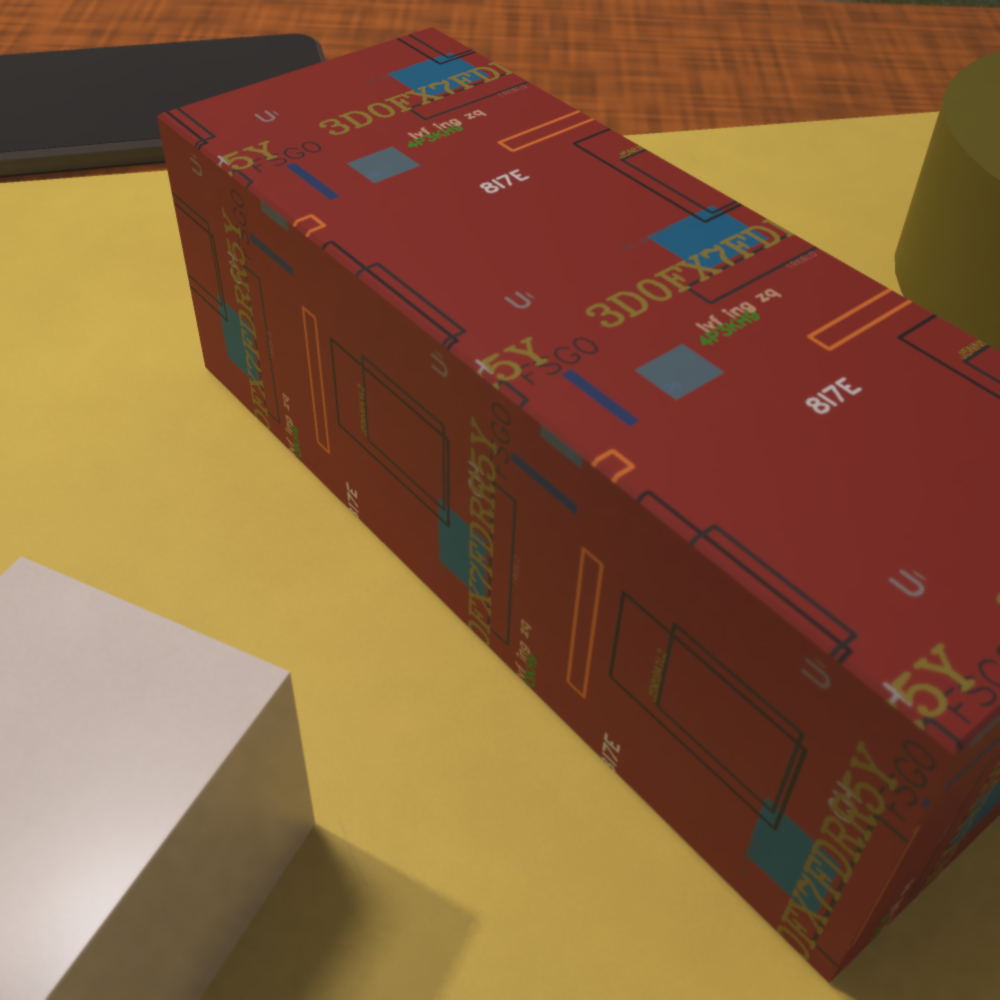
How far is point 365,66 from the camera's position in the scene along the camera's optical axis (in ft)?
0.88

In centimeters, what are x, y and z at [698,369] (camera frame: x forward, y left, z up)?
(19.4, -3.3, 2.2)

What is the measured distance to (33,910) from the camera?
151mm

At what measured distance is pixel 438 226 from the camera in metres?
0.22

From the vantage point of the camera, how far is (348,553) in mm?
257

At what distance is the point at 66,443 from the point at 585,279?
0.14 metres

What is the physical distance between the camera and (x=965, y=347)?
20.0 cm

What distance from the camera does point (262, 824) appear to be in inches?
7.43

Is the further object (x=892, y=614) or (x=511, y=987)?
(x=511, y=987)

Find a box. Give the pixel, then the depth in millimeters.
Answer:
[629, 455], 179 millimeters

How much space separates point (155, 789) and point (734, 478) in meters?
0.10

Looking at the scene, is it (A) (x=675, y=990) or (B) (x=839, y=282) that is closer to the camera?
(A) (x=675, y=990)

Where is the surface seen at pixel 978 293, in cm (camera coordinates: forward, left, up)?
(29.9, -12.2, 5.3)

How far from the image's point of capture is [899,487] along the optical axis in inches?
6.92

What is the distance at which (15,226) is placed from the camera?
0.34 meters

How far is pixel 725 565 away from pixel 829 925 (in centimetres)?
6.4

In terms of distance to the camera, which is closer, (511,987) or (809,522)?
(809,522)

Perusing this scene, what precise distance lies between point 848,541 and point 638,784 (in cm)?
7.0
